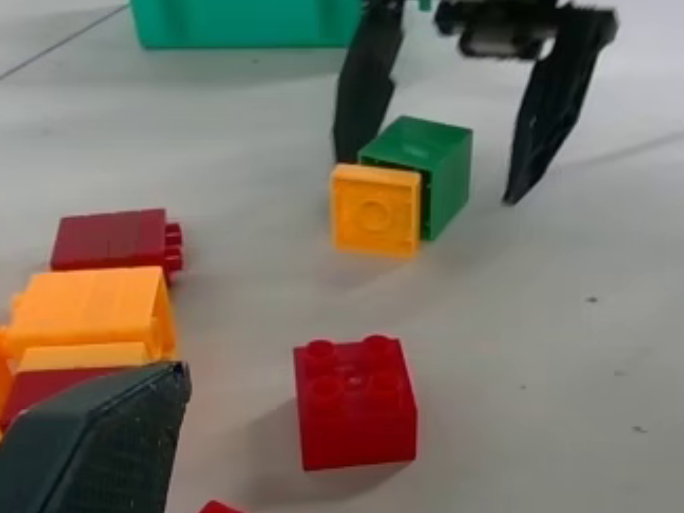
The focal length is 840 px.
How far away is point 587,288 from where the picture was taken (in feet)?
0.95

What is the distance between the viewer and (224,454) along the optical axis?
0.738ft

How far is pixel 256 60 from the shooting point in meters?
0.48

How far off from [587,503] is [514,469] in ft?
0.07

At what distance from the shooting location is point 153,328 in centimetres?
24.1

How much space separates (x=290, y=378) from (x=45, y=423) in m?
0.18

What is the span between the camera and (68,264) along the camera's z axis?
28.9 cm

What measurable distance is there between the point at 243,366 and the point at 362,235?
0.08 meters

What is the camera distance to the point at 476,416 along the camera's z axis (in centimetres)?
23.3

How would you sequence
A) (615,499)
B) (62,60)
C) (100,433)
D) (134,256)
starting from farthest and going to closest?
(62,60) > (134,256) > (615,499) > (100,433)

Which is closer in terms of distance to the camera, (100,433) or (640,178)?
(100,433)

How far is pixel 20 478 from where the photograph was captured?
0.227 feet

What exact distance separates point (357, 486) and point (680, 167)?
0.23m

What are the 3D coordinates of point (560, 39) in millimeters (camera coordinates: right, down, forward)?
(84, -83, 322)

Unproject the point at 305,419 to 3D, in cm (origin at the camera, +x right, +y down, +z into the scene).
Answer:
(-0.9, 4.2, 21.3)

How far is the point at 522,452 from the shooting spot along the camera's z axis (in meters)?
0.22

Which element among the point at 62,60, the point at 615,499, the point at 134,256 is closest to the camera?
the point at 615,499

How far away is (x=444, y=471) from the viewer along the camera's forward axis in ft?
0.70

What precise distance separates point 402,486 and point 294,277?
0.11 meters

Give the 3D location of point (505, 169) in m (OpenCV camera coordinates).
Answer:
(0.072, -0.037, 0.365)

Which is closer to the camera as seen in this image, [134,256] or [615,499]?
[615,499]

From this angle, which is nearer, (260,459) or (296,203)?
(260,459)

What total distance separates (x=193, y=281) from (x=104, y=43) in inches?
10.51
